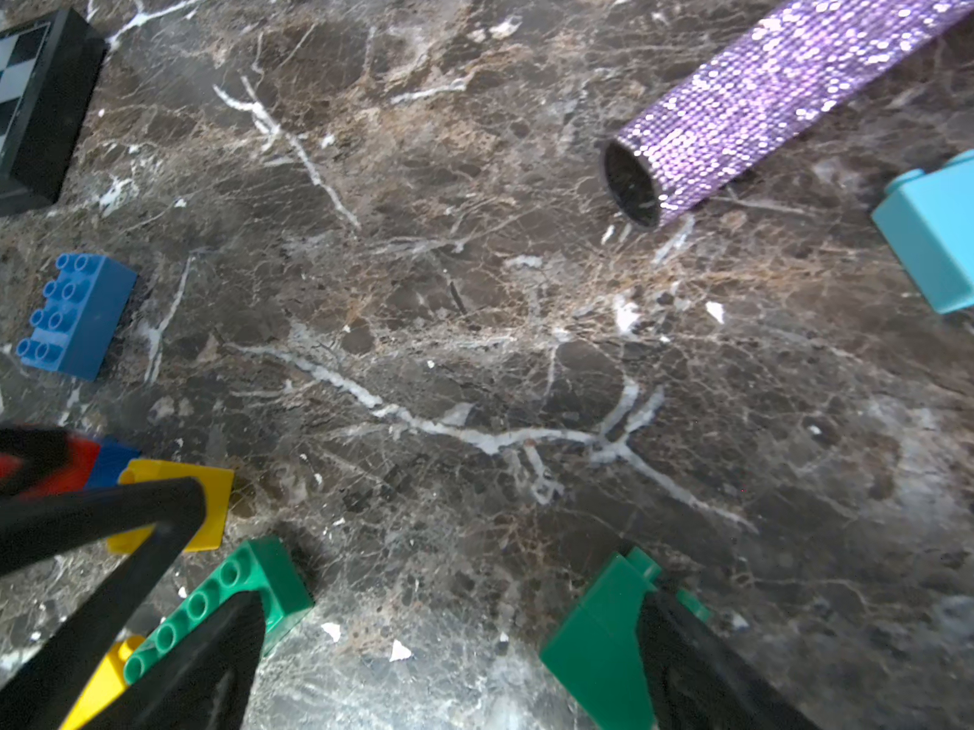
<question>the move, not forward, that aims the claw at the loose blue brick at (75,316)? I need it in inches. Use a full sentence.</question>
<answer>To face the loose blue brick at (75,316) head-on, the hand should translate 7.9 inches left and 0.6 inches up.</answer>
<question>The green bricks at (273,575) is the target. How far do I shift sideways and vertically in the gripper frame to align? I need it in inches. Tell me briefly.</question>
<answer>Shift 2.6 inches left and 1.8 inches down.</answer>
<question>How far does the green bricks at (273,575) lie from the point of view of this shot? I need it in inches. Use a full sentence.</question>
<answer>Along the camera's viewing axis, the green bricks at (273,575) are 6.1 inches out.</answer>
